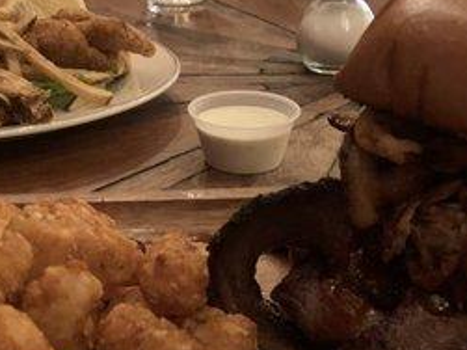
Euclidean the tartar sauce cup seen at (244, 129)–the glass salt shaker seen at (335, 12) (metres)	0.182
